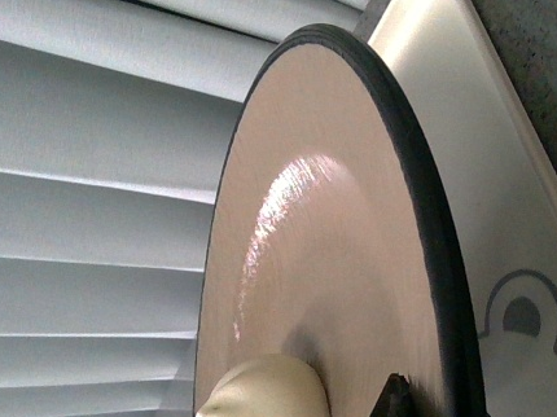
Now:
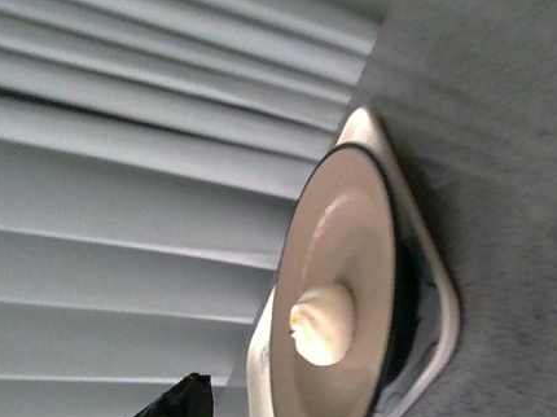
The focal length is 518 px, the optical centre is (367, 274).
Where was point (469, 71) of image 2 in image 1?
out of view
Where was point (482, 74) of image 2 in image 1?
out of view
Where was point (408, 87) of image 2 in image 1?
out of view
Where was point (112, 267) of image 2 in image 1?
[18, 214]
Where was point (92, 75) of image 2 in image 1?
out of view
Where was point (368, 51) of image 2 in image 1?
out of view
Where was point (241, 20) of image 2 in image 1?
out of view
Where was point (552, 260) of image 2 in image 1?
out of view
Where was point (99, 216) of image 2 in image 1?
out of view
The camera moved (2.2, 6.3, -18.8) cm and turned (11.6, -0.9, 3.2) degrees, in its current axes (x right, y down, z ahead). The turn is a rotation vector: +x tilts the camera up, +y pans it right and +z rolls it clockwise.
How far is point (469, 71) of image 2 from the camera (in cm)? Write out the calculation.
Same point in image 1: out of view, so can't triangulate
Depth by eye: about 33.1 cm
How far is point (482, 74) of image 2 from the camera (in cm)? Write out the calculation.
Same point in image 1: out of view, so can't triangulate
Depth by eye: about 31.7 cm
